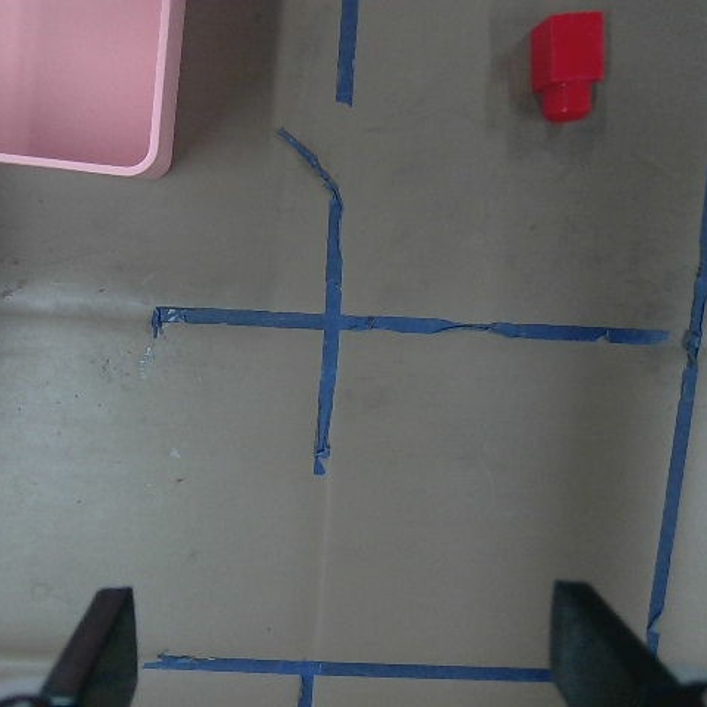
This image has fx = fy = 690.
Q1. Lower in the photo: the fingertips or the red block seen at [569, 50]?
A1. the fingertips

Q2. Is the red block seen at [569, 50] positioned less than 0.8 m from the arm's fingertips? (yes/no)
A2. yes

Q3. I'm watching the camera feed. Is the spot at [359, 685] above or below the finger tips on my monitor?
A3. below

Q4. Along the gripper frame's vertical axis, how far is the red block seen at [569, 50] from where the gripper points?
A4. up by 0.204 m

